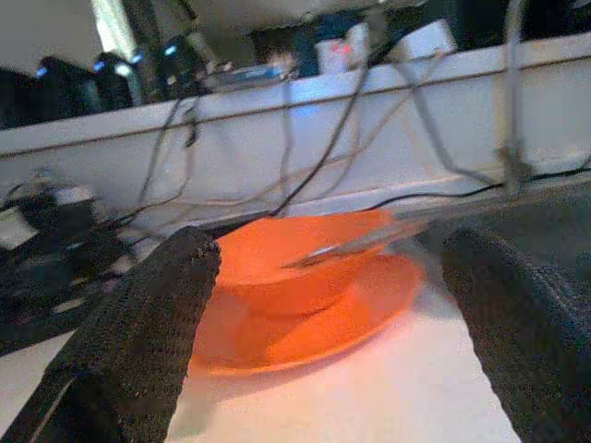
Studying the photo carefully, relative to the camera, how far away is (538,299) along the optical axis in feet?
0.214

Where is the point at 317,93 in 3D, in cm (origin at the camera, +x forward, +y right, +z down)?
(58.6, 2.8, -20.8)

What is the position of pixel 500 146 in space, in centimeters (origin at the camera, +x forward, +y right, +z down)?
(63.1, 34.6, -13.4)

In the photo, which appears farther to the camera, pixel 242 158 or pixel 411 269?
pixel 242 158

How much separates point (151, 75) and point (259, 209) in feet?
0.964

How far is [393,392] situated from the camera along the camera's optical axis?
0.706ft

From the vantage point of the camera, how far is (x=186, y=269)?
0.083 m

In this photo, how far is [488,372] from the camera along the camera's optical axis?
84 millimetres

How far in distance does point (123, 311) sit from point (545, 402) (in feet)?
0.250

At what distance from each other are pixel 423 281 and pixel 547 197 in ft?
1.199

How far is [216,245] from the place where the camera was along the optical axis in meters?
0.102

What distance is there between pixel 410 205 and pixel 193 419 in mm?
500

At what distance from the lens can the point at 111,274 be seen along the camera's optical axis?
0.487m

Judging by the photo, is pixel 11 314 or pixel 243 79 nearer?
pixel 11 314

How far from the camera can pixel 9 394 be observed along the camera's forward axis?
27.8cm

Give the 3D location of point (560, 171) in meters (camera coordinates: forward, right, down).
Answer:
(0.654, 0.465, -0.095)

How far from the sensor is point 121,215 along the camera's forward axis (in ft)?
2.044

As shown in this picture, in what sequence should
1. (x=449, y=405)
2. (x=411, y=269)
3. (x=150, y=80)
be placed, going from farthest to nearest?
(x=150, y=80) > (x=411, y=269) > (x=449, y=405)

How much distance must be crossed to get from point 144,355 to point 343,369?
0.198 m

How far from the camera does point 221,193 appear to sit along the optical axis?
628 mm

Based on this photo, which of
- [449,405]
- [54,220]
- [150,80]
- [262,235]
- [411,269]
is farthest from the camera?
[150,80]

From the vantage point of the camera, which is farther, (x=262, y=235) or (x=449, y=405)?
(x=262, y=235)

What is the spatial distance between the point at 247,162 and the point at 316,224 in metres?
0.255
